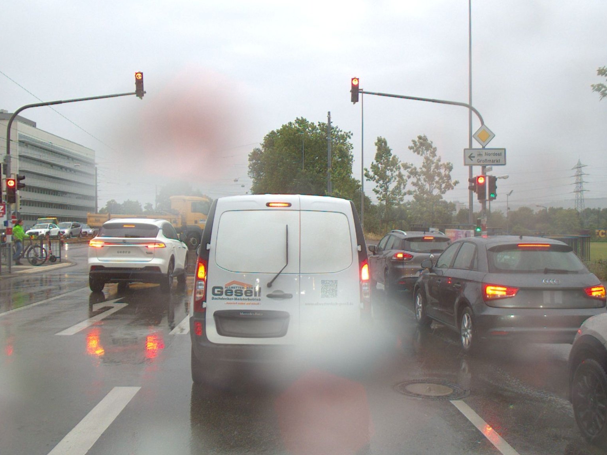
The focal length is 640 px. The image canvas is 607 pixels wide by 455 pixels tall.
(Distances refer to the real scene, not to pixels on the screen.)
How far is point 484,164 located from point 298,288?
18.8 m

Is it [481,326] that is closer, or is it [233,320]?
[233,320]

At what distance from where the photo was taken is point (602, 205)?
2216 centimetres

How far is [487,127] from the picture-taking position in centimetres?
2328

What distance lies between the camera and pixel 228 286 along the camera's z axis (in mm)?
5759

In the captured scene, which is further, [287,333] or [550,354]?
[550,354]

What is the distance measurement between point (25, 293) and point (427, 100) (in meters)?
16.1

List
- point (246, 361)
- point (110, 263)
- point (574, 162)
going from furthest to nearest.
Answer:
1. point (574, 162)
2. point (110, 263)
3. point (246, 361)

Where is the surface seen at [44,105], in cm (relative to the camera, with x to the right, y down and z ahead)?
(-925, -415, 2269)

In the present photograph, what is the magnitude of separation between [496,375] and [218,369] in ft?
11.0

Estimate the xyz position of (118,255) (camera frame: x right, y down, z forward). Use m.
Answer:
(-4.10, 0.59, 14.11)

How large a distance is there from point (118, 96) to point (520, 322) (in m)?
18.8

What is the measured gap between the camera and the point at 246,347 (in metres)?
5.68

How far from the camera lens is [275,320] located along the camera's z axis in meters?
5.72

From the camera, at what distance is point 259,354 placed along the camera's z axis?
5.67 m

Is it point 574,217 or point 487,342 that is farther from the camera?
point 574,217

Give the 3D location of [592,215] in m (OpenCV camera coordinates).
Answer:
(10.07, -0.41, 22.27)

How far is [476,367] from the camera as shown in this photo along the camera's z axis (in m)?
7.39

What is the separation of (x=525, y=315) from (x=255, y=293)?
11.0 ft

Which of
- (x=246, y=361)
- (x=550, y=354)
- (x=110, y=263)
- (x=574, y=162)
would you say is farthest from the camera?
(x=574, y=162)

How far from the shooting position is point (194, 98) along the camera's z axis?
5886 mm

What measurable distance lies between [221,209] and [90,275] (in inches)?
360

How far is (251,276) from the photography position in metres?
5.74
